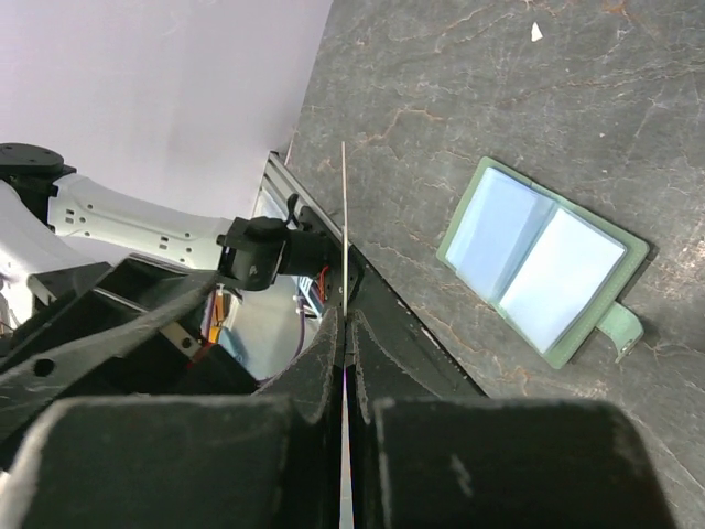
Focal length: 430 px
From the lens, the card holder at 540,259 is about 32.2 cm away.
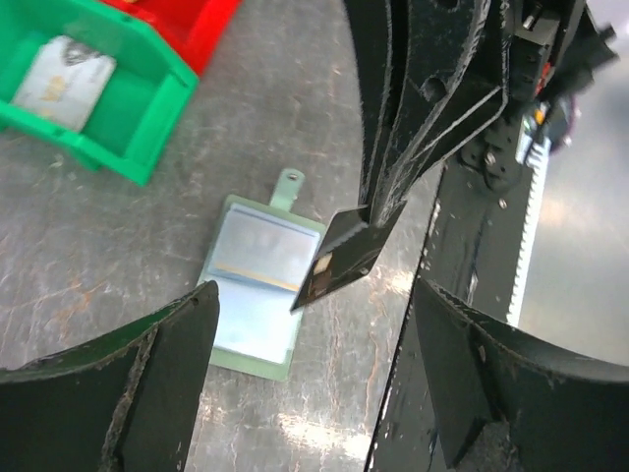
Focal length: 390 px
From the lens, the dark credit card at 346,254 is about 18.3 cm away.
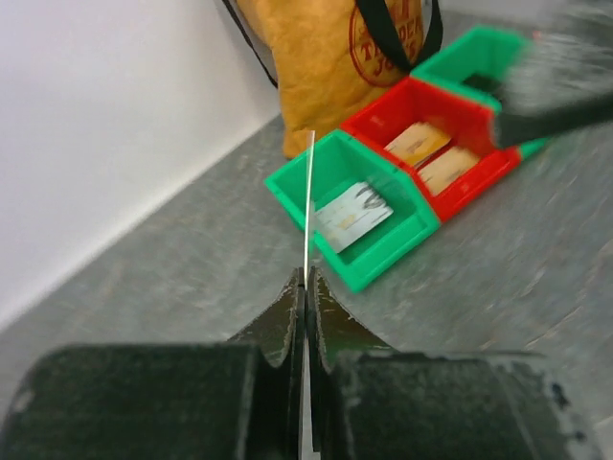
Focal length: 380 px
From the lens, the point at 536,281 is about 35.8 cm away.
